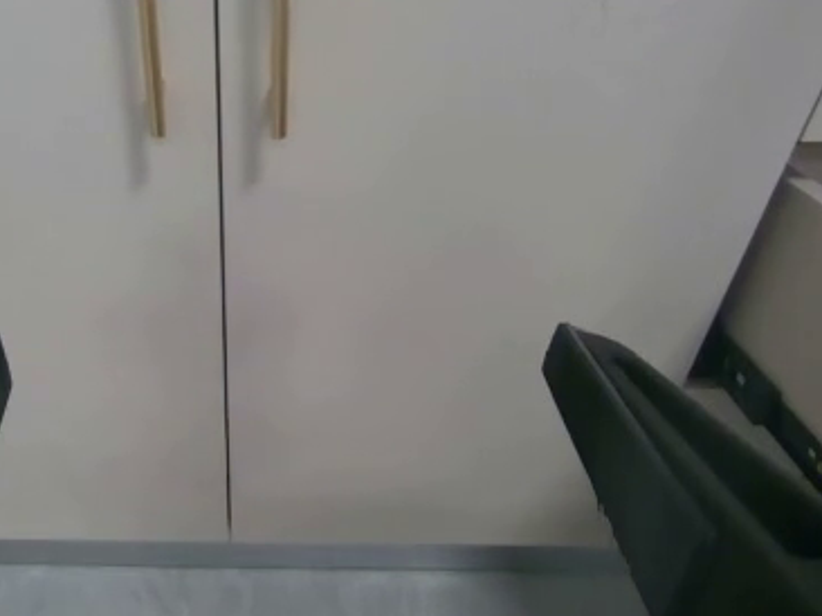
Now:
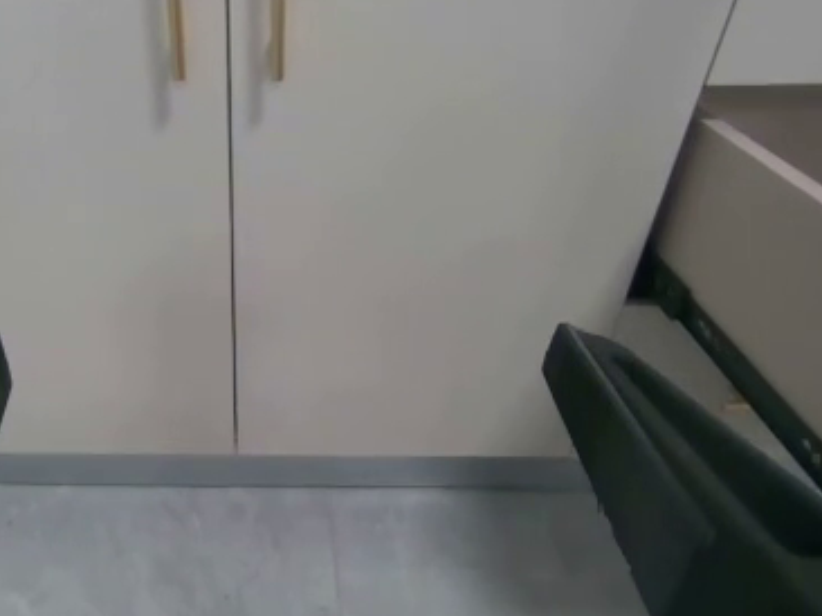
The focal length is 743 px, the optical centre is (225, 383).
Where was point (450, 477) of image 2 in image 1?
[472, 559]
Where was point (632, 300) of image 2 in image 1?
[695, 380]
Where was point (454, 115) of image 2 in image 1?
[493, 176]
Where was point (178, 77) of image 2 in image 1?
[157, 127]
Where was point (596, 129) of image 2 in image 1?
[664, 192]
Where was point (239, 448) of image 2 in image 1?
[232, 536]
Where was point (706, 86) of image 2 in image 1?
[802, 138]
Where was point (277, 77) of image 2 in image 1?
[278, 133]
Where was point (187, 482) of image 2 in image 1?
[175, 563]
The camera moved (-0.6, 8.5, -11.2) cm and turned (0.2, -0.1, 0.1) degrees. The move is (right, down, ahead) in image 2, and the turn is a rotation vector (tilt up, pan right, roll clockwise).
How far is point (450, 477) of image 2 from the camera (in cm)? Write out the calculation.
Same point in image 1: (472, 559)
Lens distortion: small
Corrected for the turn = (472, 559) rotated by (-0.2, 0.1, -0.1) degrees = (474, 561)
Shift in y = 561 − 477 = 84 px
Pixels from centre = 561 − 383 = 178 px
Depth = (focal length × move down − pixels from centre × move ahead) ÷ shift = (743 × 8.5 − 178 × (-11.2)) ÷ 84 = (6315.5 − (-1993.6)) ÷ 84 = 8309.1 ÷ 84 = 98.9 cm
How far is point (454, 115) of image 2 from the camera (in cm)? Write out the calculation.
Same point in image 1: (493, 176)
Lens distortion: small
Corrected for the turn = (493, 176) rotated by (-0.2, 0.1, -0.1) degrees = (494, 178)
Shift in y = 178 − 115 = 63 px
Pixels from centre = 178 − 383 = -205 px
Depth = (focal length × move down − pixels from centre × move ahead) ÷ shift = (743 × 8.5 − (-205) × (-11.2)) ÷ 63 = (6315.5 − 2296) ÷ 63 = 4019.5 ÷ 63 = 63.8 cm
